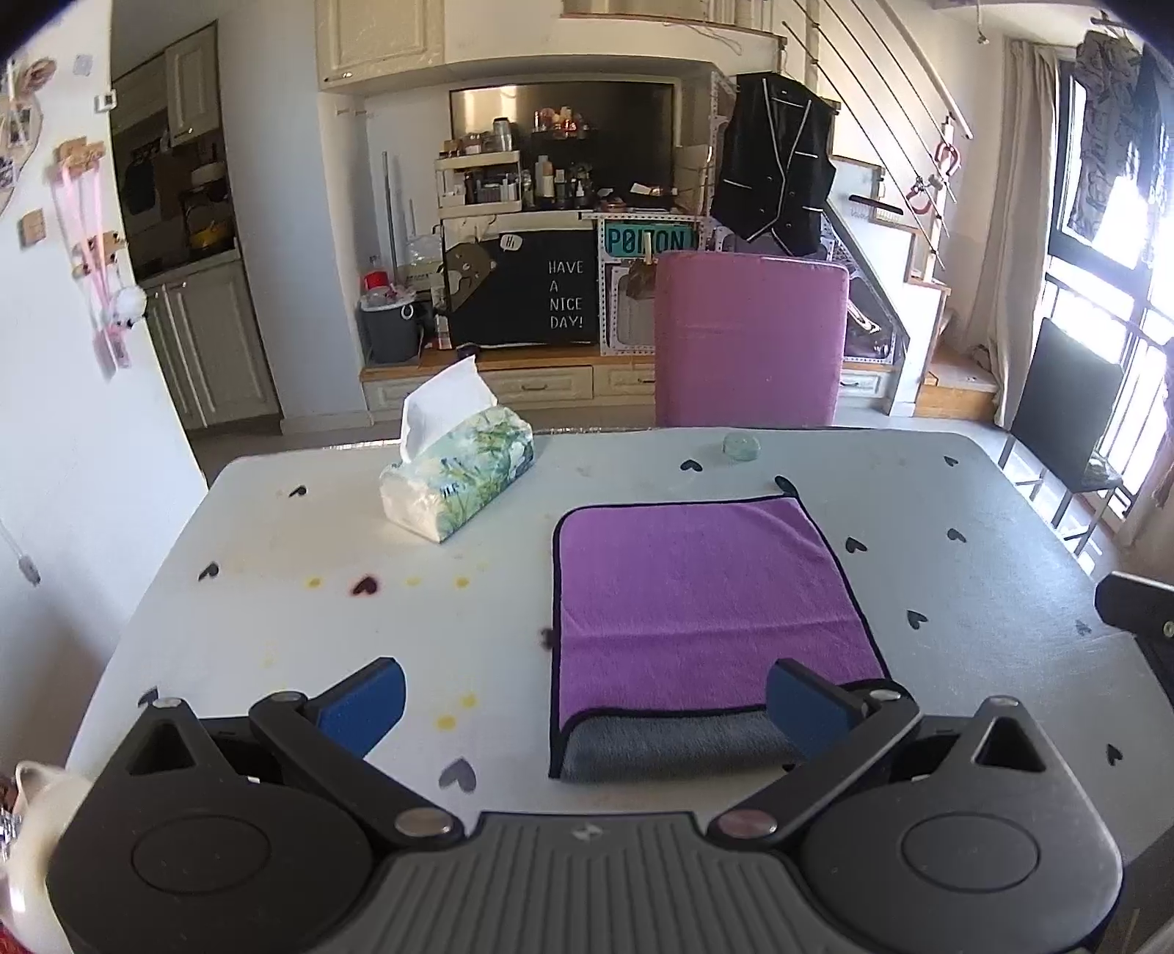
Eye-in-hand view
The physical width of the tissue box at (434, 494) comes out to 9.0 cm.
Measured in 3D, the distance from the tissue box at (434, 494) to the purple towel at (679, 604) is 26.7 cm.
The longest side of the tissue box at (434, 494) is approximately 19.3 cm.
